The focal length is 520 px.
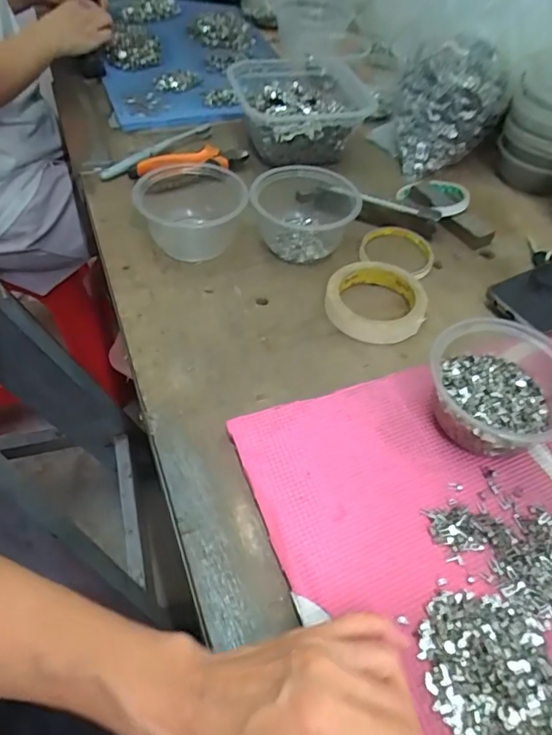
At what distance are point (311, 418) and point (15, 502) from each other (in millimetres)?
339

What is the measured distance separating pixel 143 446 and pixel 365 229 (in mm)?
717

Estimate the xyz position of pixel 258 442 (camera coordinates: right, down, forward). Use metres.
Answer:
(-0.013, 0.059, 0.406)

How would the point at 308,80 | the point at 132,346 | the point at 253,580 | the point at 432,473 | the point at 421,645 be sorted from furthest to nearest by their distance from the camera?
the point at 308,80 > the point at 132,346 > the point at 432,473 > the point at 253,580 > the point at 421,645

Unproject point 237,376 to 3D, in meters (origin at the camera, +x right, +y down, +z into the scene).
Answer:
(-0.035, 0.008, 0.462)

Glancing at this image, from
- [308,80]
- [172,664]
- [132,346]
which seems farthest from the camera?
[308,80]

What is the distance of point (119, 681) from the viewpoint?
259 millimetres

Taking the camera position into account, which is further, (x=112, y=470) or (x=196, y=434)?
(x=112, y=470)

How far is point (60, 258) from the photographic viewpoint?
0.895 m

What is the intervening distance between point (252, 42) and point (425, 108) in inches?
16.85

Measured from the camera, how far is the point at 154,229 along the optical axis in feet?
1.722

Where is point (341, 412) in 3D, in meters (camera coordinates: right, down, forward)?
(0.055, 0.038, 0.433)

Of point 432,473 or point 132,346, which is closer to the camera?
point 432,473

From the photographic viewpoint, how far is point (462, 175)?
0.733 metres

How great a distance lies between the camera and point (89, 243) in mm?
911

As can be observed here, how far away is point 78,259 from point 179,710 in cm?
81.6

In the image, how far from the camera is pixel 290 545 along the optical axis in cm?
36.1

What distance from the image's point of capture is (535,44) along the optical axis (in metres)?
0.612

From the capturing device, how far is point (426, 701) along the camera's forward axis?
12.00 inches

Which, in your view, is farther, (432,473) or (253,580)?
(432,473)

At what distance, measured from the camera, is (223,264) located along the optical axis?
0.559m

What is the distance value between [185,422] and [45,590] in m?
0.166

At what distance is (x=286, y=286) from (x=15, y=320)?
0.406m
